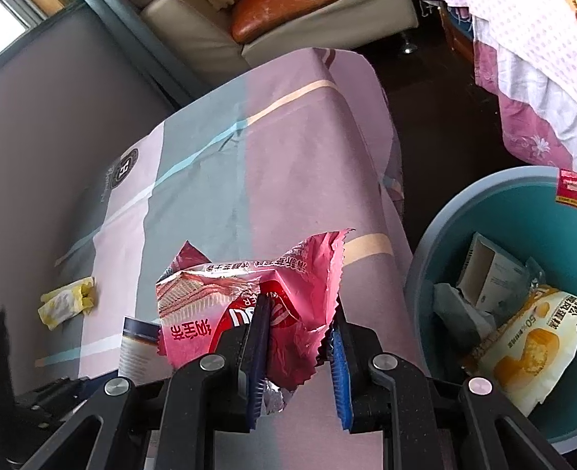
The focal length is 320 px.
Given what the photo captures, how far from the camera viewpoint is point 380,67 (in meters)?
1.069

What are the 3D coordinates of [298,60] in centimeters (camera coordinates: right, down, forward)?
(1.2, -22.8, 36.8)

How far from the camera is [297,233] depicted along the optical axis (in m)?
0.234

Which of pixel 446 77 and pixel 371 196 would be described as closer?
pixel 371 196

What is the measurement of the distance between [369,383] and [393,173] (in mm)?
423

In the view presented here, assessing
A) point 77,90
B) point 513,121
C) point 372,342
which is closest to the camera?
point 372,342

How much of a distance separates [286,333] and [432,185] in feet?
2.630

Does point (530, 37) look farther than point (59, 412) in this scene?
Yes

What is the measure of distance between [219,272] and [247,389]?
61 mm

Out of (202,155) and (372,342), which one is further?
(202,155)

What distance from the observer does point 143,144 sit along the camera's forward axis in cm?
48.8

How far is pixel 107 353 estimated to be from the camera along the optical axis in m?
0.288

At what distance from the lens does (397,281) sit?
18.8cm

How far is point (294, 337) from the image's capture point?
105 millimetres

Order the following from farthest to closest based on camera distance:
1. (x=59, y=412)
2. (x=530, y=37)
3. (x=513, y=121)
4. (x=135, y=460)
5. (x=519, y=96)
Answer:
(x=513, y=121) > (x=519, y=96) > (x=530, y=37) > (x=59, y=412) > (x=135, y=460)

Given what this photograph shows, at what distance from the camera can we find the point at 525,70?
315 millimetres

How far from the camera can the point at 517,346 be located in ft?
0.718

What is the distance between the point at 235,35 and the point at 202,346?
110.0cm

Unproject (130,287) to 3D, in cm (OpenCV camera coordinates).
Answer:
(-17.6, 5.9, 31.6)

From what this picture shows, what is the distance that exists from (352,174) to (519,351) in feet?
0.726

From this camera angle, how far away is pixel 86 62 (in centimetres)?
75.8

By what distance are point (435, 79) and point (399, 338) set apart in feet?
3.517

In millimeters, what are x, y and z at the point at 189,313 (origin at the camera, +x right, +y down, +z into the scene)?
(-43, 34, 130)
